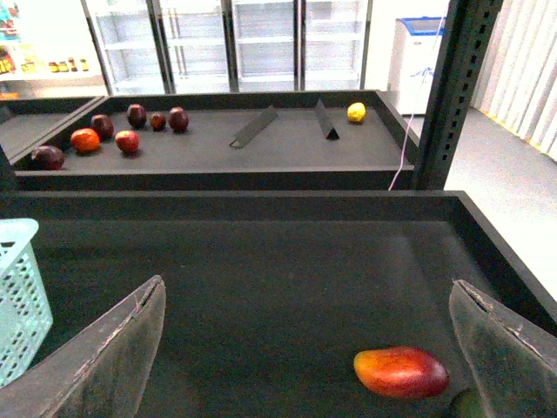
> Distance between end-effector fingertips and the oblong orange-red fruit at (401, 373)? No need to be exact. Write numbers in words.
forty-three centimetres
